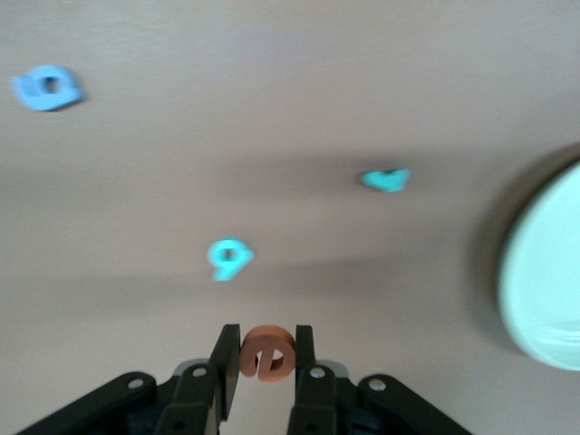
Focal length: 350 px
Say the depth of the spot at (554, 55). Answer: Looks like 236 millimeters.
Say the depth of the spot at (294, 215). Answer: Looks like 259 millimeters.
Say the depth of the spot at (496, 111). Answer: Looks like 245 millimeters.
Say the depth of the spot at (238, 231). Answer: Looks like 260 millimeters.
Say the depth of the spot at (480, 207). Answer: Looks like 267 millimeters.
Say the depth of the spot at (67, 182). Answer: Looks like 241 millimeters.
Is it more than 430 millimeters from the camera to the spot at (183, 191)? Yes or no? Answer: no
If I drew a straight line from the spot at (496, 111) to the spot at (480, 207), how long would it be? Answer: Straight line: 70 millimeters.
